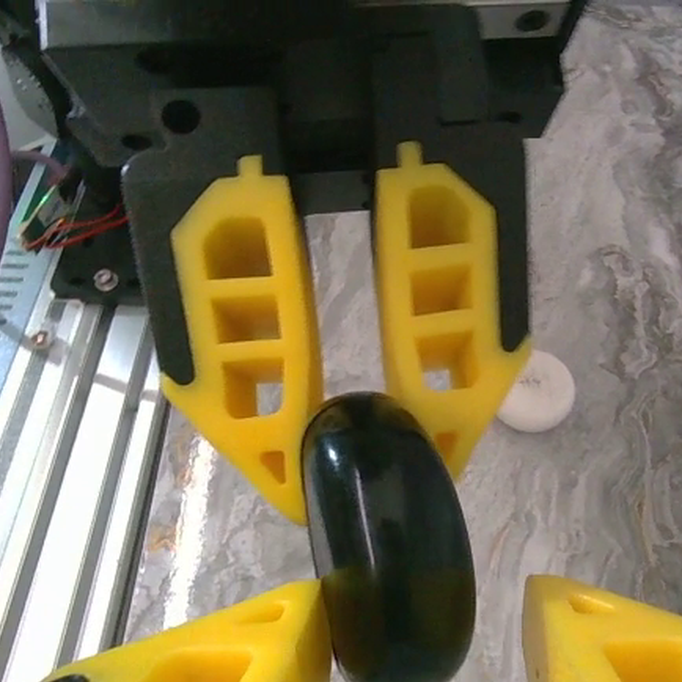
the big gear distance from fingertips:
Not in frame.
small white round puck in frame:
Yes.
